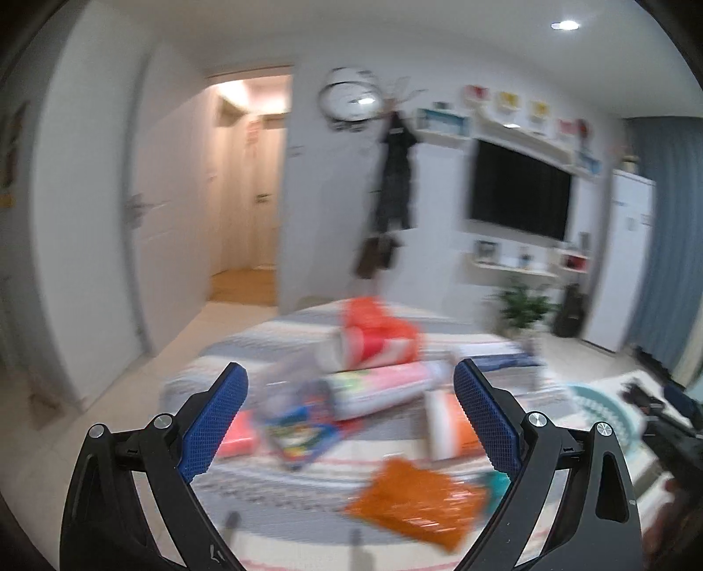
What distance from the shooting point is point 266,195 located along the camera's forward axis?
3.183 metres

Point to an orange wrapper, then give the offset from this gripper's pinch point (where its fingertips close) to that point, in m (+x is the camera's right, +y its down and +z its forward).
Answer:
[409, 500], offset (0.050, 0.148, 0.050)

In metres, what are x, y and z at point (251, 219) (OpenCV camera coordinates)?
(-1.260, -0.896, 3.137)

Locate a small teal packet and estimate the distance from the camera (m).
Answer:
(496,482), 0.182 m

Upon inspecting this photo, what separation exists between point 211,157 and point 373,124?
1.514 m

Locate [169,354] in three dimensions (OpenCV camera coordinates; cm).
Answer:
(-118.6, 41.4, 143.6)

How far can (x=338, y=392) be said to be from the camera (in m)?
0.243

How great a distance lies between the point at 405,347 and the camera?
31.0cm

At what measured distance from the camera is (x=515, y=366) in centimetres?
31.0

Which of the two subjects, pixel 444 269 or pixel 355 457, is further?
pixel 444 269

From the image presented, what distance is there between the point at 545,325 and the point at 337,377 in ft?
8.653

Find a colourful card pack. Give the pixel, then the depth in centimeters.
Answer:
(298, 428), 24.6 centimeters

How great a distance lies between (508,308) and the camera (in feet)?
6.011

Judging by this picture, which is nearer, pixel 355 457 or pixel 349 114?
pixel 355 457

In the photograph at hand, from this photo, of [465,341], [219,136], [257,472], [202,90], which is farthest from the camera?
[219,136]

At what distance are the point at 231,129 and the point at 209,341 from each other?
2571 mm

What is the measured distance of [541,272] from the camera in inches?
73.30

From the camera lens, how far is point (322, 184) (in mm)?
1748

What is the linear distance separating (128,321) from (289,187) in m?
1.393

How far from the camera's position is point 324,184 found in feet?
5.733
